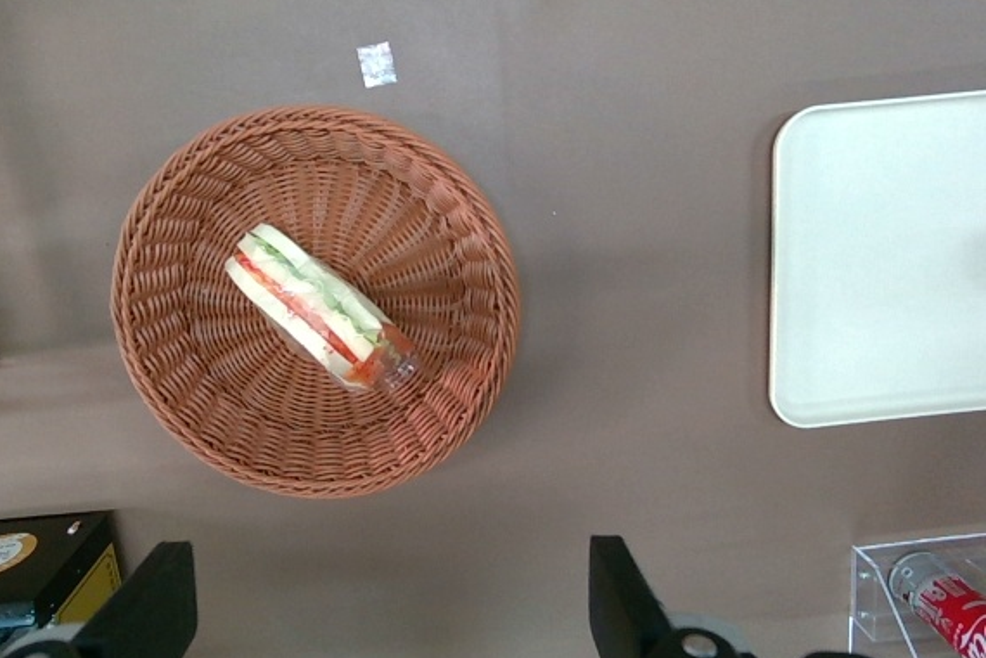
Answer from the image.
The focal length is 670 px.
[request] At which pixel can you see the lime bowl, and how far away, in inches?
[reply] lime bowl not found
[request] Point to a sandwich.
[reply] column 320, row 312
